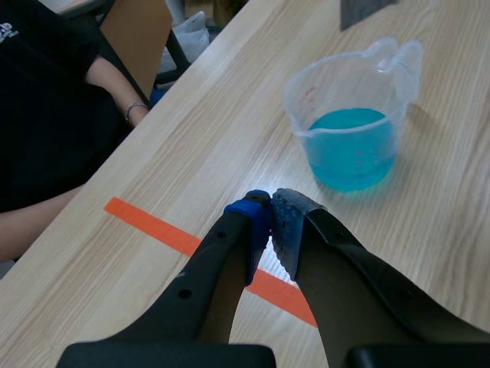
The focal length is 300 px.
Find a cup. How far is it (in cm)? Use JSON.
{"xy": [346, 103], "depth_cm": 28.0}
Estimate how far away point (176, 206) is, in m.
0.33
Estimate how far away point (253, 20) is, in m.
0.51
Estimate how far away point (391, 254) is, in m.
0.23
